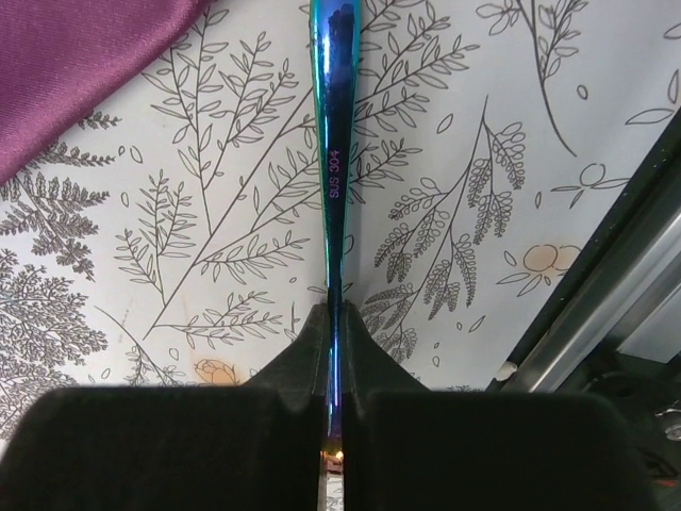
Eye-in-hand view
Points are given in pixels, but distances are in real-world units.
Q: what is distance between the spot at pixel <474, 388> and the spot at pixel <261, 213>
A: 113 millimeters
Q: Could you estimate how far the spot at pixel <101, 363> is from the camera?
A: 180 millimeters
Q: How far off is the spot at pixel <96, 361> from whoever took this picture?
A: 180 millimeters
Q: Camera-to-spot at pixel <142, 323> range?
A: 164 millimeters
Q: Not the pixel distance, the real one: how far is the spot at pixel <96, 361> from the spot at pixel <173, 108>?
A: 124 millimeters
